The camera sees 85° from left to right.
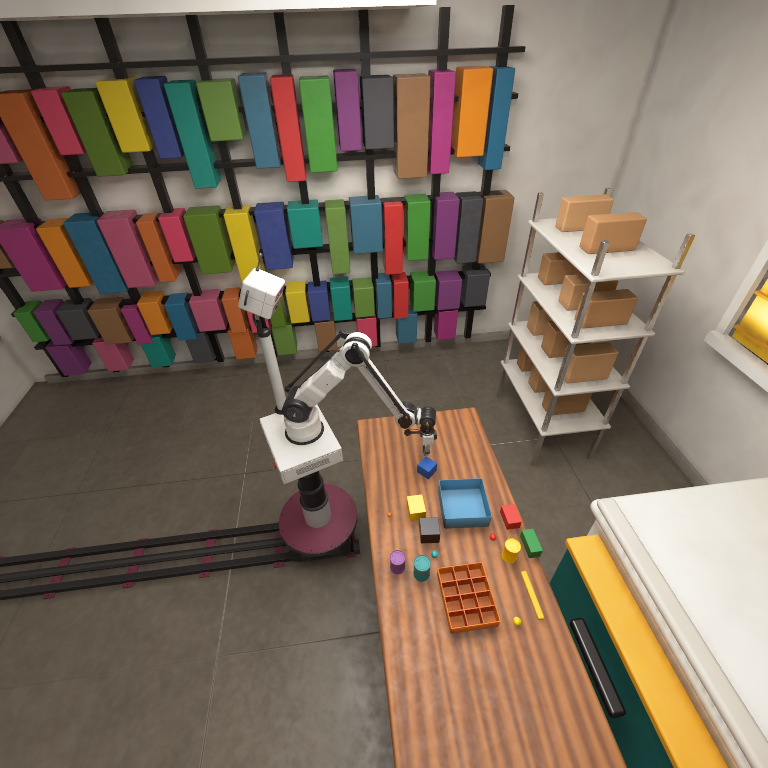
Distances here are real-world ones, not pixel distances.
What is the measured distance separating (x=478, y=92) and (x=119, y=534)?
3754mm

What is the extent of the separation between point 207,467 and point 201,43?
2756 millimetres

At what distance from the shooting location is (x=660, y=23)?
282.5 cm

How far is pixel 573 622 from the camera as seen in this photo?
1670 millimetres

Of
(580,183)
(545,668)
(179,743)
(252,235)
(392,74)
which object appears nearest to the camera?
(545,668)

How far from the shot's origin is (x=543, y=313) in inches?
116.77

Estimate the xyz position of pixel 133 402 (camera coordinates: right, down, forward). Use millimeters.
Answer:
(-2242, 166, 3761)

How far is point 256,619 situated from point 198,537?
678mm

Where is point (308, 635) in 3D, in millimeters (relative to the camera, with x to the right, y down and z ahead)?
(-412, 1372, 2293)

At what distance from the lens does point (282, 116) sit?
2.709 meters

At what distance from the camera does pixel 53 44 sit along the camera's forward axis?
2515 mm

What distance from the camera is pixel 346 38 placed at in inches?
105.06

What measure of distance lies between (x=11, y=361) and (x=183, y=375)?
1440 millimetres

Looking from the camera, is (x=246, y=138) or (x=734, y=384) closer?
(x=734, y=384)

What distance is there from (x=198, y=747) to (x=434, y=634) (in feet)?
4.507

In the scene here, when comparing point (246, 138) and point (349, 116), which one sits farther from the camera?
point (246, 138)

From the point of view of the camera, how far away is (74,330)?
3.485m

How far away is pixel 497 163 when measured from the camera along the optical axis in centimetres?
306.0

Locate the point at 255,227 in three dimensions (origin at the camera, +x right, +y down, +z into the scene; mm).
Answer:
(-1024, -1247, 3349)

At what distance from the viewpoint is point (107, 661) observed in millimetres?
2223

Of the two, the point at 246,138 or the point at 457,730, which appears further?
the point at 246,138

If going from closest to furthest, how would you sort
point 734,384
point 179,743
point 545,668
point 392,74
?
point 545,668, point 179,743, point 734,384, point 392,74

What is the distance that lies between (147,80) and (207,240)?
0.981 meters
